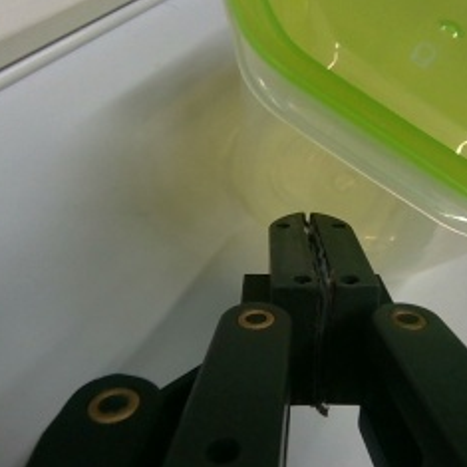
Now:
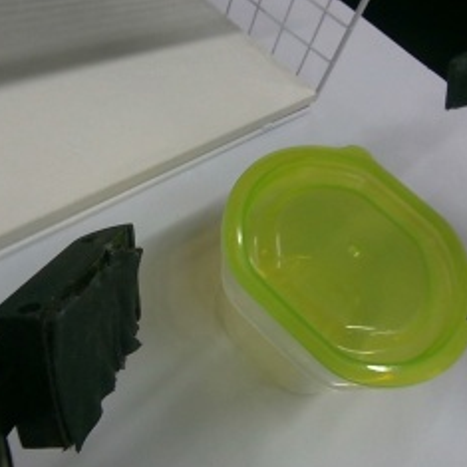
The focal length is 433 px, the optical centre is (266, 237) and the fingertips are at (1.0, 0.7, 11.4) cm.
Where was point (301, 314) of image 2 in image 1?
[406, 117]
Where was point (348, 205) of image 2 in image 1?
out of view
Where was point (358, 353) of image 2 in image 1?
out of view
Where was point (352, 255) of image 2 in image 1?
[450, 36]
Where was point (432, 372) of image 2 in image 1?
out of view
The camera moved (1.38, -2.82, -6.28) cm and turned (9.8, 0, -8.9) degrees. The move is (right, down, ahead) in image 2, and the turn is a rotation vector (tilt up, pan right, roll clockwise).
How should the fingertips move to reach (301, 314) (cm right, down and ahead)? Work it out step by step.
In image 1: (406, 117)
Lens distortion: small
Corrected for the turn = (406, 117) rotated by (-9.8, 0, 8.9) degrees = (413, 216)
Parallax in x = 413 - 301 = 112 px
Pixels from centre = 413 - 266 = 147 px
Depth = (focal length · move right - pixels from centre · move ahead) / parallax = (433 · 1.38 - 147 · (-6.28)) / 112 = (597.54 - (-923.16)) / 112 = 1520.7 / 112 = 13.6 cm
Right of the camera = (x - centre x) · depth / focal length = (301 - 266) · 13.6 / 433 = 1.1 cm
Down from the camera = (y - centre y) · depth / focal length = (314 - 237) · 13.6 / 433 = 2.4 cm
From the fingertips = (right, down, depth) - fingertips = (1.1, 2.4, 13.6) - (1.0, 0.7, 11.4) = (0.1, 1.7, 2.2) cm
Between the fingers? no
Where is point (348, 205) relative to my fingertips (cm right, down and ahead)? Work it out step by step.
In image 1: out of view, so can't triangulate
Depth by eye ≈ 18.5 cm
Right of the camera = (x - centre x) · depth / focal length = (348 - 266) · 18.5 / 433 = 3.5 cm
Down from the camera = (y - centre y) · depth / focal length = (205 - 237) · 18.5 / 433 = -1.4 cm
From the fingertips = (right, down, depth) - fingertips = (3.5, -1.4, 18.5) - (1.0, 0.7, 11.4) = (2.5, -2.1, 7.1) cm
Between the fingers? no
